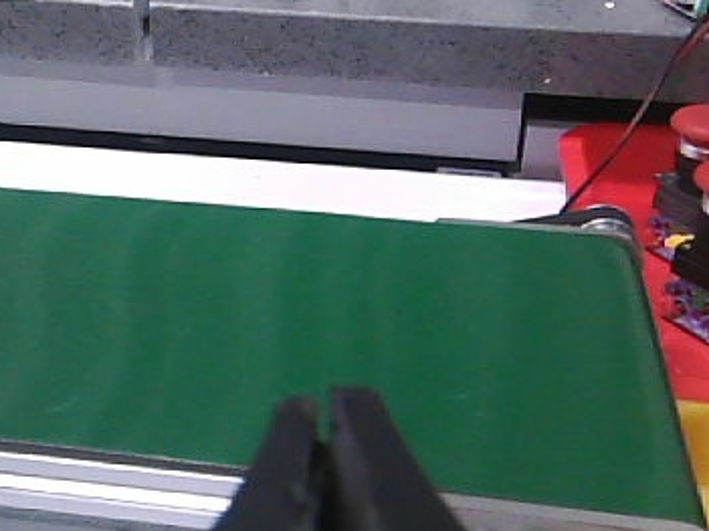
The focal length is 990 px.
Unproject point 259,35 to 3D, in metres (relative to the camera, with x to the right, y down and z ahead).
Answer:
(-0.054, -0.132, 0.560)

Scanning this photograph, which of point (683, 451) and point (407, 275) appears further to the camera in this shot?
point (407, 275)

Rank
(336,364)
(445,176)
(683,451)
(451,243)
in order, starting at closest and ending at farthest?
(683,451) → (336,364) → (451,243) → (445,176)

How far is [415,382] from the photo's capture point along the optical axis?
1.015ft

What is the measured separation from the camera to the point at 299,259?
0.368m

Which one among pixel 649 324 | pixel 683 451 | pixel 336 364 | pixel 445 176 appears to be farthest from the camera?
pixel 445 176

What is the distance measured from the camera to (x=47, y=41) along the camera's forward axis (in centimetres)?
57.9

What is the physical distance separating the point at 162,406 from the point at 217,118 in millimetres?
339

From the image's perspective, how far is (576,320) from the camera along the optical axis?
1.116 feet

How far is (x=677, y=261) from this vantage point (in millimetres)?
446

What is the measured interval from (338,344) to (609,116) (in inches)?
12.37

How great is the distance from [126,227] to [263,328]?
0.287 ft

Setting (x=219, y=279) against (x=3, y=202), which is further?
(x=3, y=202)

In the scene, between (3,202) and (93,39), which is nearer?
(3,202)

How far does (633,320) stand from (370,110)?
0.933 ft

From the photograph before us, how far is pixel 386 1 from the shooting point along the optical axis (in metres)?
0.574

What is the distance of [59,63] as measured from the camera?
0.590 meters

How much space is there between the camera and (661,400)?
1.000 ft

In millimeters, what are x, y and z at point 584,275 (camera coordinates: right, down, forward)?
(83, 3, 363)

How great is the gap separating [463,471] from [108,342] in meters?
0.122

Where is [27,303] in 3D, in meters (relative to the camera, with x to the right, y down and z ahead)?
(-0.112, 0.013, 0.338)

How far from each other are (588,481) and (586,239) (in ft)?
0.434

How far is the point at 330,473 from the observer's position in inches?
3.74
